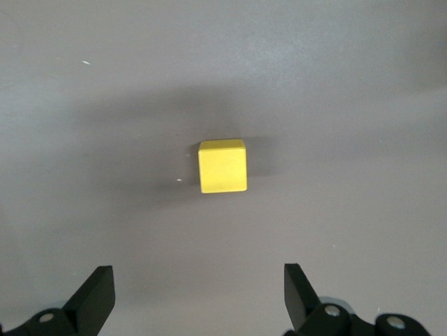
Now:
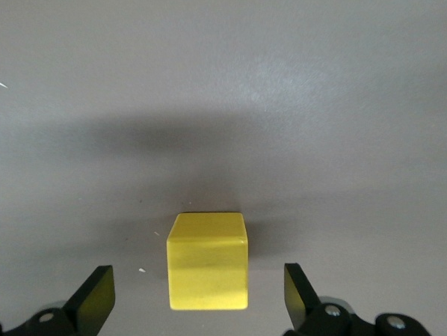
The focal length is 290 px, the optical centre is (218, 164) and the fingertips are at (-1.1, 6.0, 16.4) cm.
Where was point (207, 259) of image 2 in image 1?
[222, 160]
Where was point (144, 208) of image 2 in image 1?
[179, 140]
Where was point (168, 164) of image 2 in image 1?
[194, 110]
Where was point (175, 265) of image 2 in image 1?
[203, 165]
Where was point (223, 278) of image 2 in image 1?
[232, 171]
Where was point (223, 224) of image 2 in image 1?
[230, 143]
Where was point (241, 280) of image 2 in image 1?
[243, 172]
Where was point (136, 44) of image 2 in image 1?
[171, 32]
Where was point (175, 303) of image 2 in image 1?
[204, 189]
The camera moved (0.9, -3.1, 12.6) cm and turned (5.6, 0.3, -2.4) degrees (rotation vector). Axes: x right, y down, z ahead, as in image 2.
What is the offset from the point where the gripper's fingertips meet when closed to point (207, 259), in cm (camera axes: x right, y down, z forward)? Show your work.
Match in image 1: (222, 160)
Lens distortion: small
With the camera's turn undone = (222, 160) rotated by (-5.6, -0.3, 2.4) degrees = (220, 189)
Parallax in y = 189 - 259 = -70 px
Pixels from centre = 189 - 164 = 25 px
Depth = (focal length × move down - pixels from centre × move ahead) / parallax = (290 × (-3.1) - 25 × 12.6) / (-70) = (-899 - 315) / (-70) = -1214 / (-70) = 17.3 cm
Right of the camera = (x - centre x) × depth / focal length = (207 - 218) × 17.3 / 290 = -0.7 cm
Down from the camera = (y - centre y) × depth / focal length = (259 - 164) × 17.3 / 290 = 5.7 cm
Offset = (right, down, depth) - fingertips = (-0.7, 5.7, 17.3) - (-1.1, 6.0, 16.4) = (0.4, -0.3, 0.9) cm
Between the fingers? maybe
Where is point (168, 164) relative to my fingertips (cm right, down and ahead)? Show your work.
Match in image 1: (194, 110)
Lens distortion: small
With the camera's turn undone = (194, 110) rotated by (-5.6, -0.3, 2.4) degrees = (194, 138)
Parallax in x = 194 - 168 = 26 px
Pixels from centre = 194 - 218 = -24 px
Depth = (focal length × move right - pixels from centre × move ahead) / parallax = (290 × 0.9 - (-24) × 12.6) / 26 = (261 - (-302.4)) / 26 = 563.4 / 26 = 21.7 cm
Right of the camera = (x - centre x) × depth / focal length = (168 - 218) × 21.7 / 290 = -3.7 cm
Down from the camera = (y - centre y) × depth / focal length = (164 - 164) × 21.7 / 290 = 0.0 cm
Offset = (right, down, depth) - fingertips = (-3.7, 0.0, 21.7) - (-1.1, 6.0, 16.4) = (-2.6, -6.0, 5.3) cm
Between the fingers? no
